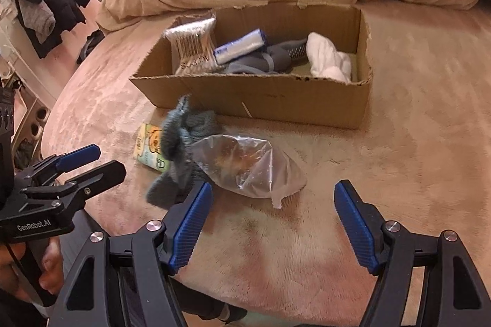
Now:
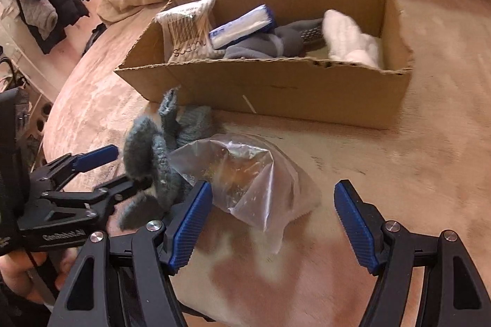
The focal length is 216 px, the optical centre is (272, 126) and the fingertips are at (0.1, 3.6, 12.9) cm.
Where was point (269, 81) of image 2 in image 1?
[262, 91]
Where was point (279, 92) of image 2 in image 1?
[271, 100]
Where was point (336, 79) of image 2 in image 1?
[314, 90]
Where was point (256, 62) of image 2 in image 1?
[254, 77]
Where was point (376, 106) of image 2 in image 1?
[346, 109]
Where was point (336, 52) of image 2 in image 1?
[316, 68]
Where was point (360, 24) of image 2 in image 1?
[337, 44]
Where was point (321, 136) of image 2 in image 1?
[303, 135]
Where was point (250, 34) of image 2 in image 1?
[248, 53]
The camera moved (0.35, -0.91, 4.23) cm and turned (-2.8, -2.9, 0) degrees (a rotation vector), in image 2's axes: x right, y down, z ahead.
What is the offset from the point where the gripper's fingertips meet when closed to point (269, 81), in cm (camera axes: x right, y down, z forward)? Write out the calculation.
Same point in image 1: (262, 91)
Lens distortion: small
Without the rotation = (262, 91) rotated by (2.8, 2.9, 0) degrees = (273, 80)
Disparity in x = 273 − 269 = 4 px, too small to triangulate
Estimated depth ≈ 13.2 cm
Right of the camera = (x − centre x) × depth / focal length = (269 − 272) × 13.2 / 216 = -0.2 cm
Down from the camera = (y − centre y) × depth / focal length = (81 − 126) × 13.2 / 216 = -2.8 cm
Offset = (right, down, depth) − fingertips = (-0.2, -2.8, 13.2) − (0.1, 3.6, 12.9) = (-0.3, -6.4, 0.3) cm
If I closed now, would that point be between the fingertips? no
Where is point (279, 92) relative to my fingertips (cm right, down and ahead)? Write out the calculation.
Same point in image 1: (271, 100)
Lens distortion: small
Without the rotation = (271, 100) rotated by (2.8, 2.9, 0) degrees = (282, 89)
Disparity in x = 282 − 279 = 3 px, too small to triangulate
Estimated depth ≈ 14.1 cm
Right of the camera = (x − centre x) × depth / focal length = (279 − 272) × 14.1 / 216 = 0.5 cm
Down from the camera = (y − centre y) × depth / focal length = (92 − 126) × 14.1 / 216 = -2.2 cm
Offset = (right, down, depth) − fingertips = (0.5, -2.2, 14.1) − (0.1, 3.6, 12.9) = (0.4, -5.8, 1.2) cm
If I closed now, would that point be between the fingertips? no
